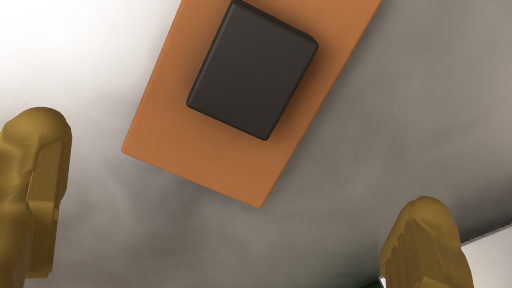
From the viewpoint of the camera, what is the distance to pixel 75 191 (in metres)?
0.231

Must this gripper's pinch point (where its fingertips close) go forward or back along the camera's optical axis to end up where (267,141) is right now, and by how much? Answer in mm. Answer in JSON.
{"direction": "forward", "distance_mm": 54}

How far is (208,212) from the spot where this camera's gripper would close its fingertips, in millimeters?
108

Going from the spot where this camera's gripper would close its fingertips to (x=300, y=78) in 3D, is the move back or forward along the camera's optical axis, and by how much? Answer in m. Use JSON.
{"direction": "forward", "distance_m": 0.028}

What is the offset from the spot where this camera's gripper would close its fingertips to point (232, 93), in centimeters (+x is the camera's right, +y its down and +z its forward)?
(-0.4, -3.4, 2.9)

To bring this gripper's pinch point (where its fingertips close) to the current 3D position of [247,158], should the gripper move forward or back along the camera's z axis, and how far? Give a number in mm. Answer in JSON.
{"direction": "forward", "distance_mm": 58}

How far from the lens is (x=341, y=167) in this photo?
230mm

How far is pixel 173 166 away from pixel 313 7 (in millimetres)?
90

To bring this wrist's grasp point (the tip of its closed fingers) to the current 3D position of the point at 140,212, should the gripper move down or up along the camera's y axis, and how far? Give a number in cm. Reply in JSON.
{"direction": "down", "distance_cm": 2.3}

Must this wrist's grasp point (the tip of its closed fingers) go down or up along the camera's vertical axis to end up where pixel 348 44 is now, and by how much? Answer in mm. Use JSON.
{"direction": "up", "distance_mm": 55}

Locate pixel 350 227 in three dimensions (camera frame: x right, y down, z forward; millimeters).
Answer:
(54, 47, 246)

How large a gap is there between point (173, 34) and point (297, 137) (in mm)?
67

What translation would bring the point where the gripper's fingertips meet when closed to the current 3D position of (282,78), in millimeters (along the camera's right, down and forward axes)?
(15, -40, 28)

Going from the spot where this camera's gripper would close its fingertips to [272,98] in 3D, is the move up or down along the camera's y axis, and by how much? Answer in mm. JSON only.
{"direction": "up", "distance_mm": 33}

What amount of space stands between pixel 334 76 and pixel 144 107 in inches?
3.16

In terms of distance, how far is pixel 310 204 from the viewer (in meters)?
0.239

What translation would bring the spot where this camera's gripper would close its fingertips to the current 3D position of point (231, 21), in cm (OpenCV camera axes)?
(-0.3, -5.9, 1.9)

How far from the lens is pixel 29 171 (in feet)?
0.320

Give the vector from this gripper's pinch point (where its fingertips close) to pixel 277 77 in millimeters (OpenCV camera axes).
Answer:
(13, -40, 27)

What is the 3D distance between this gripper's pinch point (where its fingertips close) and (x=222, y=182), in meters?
0.063
